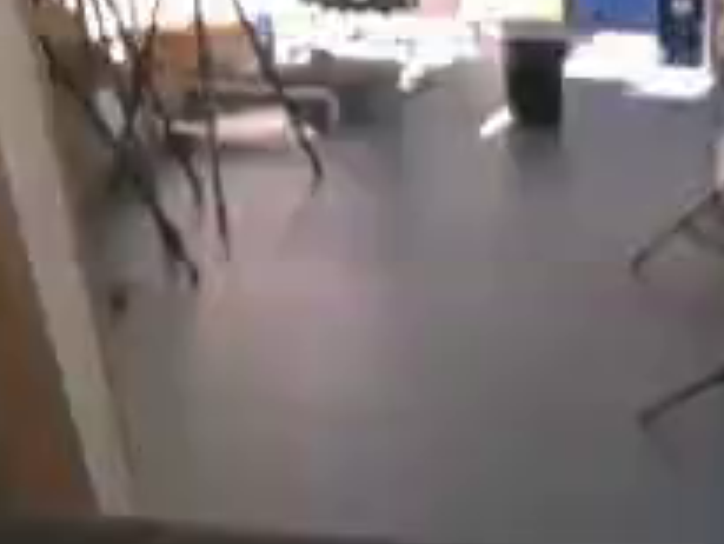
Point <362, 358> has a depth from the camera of 2.88 m.
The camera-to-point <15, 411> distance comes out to 1.24 m.
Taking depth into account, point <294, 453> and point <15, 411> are 1.24 m apart.
